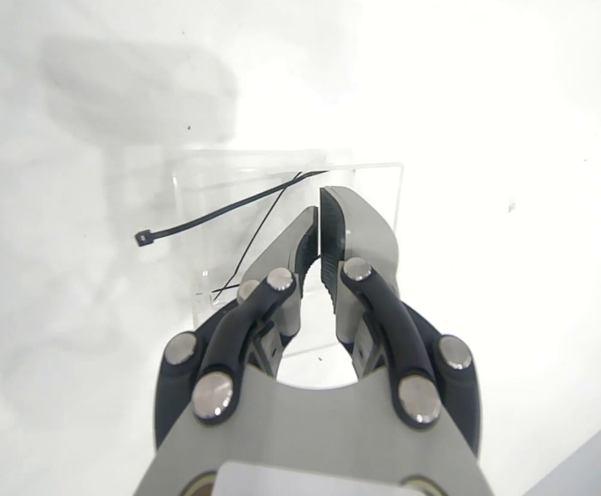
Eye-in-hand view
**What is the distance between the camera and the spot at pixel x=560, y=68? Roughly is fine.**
about 0.16 m

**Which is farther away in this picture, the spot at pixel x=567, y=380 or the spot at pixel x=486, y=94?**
the spot at pixel x=567, y=380

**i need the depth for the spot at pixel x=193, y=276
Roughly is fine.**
about 0.16 m

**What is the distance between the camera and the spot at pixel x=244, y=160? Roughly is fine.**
about 0.13 m

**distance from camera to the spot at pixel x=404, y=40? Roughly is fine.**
about 0.13 m

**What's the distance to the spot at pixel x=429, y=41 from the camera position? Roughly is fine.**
about 0.13 m

